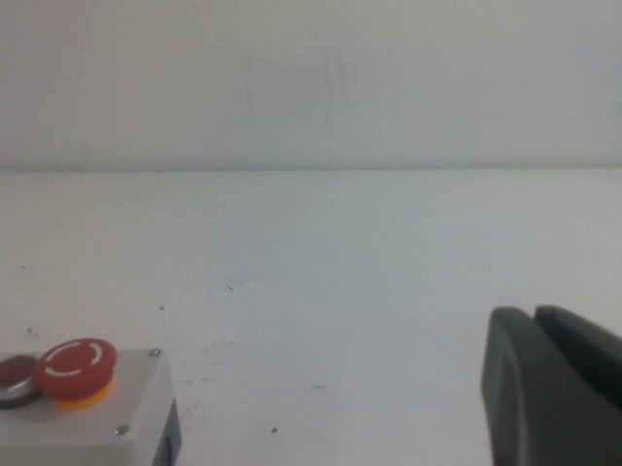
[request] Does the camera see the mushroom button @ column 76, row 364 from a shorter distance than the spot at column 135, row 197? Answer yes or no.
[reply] yes
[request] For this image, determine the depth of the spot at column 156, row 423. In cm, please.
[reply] 31.1 cm
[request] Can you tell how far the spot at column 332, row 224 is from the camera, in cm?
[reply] 63.0 cm
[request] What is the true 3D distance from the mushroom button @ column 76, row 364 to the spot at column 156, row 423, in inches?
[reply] 2.1 in
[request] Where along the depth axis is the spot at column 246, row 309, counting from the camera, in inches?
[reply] 19.1 in
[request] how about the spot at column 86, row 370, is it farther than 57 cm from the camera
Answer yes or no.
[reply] no
